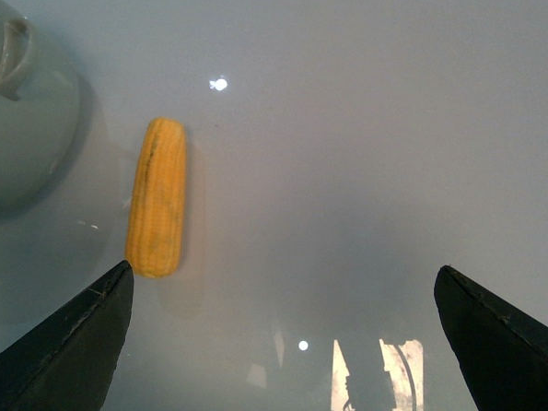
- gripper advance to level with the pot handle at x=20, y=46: 0.273 metres
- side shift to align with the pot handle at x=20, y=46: Left: 0.218 metres
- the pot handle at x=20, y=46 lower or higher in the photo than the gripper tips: Higher
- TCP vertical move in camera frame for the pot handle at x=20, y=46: Up
